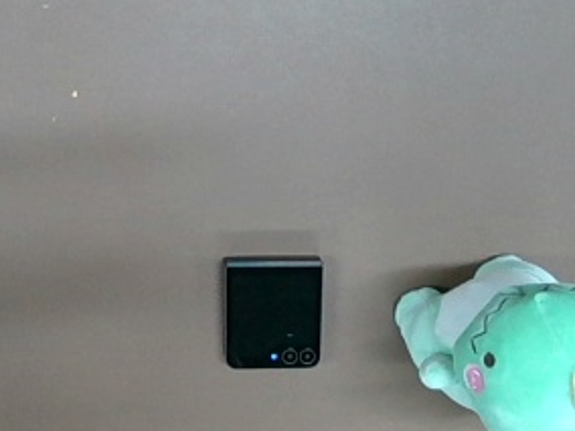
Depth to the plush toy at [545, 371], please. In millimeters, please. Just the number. 429
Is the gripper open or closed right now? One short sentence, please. I can't tell, because no part of the gripper is visible in the photo.
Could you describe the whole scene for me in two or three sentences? A dark, squarish device that looks like a folded flip phone lies on a plain grayish-brown surface. At the lower right, partly cut off by the edge of the photo, is a mint-green plush toy with a pink cheek and a dark eye. The rest of the surface is mostly empty apart from a few tiny specks at the upper left.
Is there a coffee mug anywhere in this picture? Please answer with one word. No
